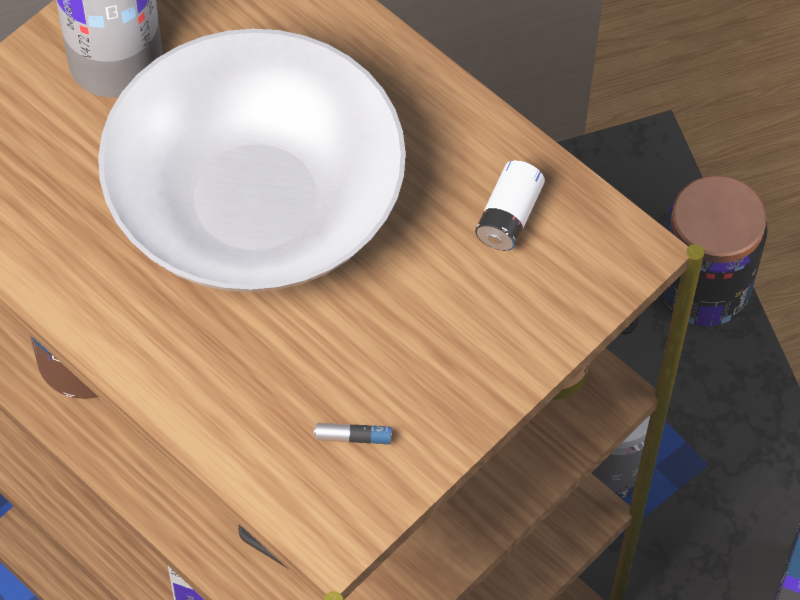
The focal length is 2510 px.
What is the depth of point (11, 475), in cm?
187.8
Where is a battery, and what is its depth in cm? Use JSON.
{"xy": [509, 205], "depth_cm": 151.4}
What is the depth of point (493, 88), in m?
2.520
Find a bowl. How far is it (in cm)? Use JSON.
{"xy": [252, 159], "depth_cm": 155.3}
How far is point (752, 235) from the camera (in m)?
2.084
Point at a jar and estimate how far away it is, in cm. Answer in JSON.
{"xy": [725, 244], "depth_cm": 207.9}
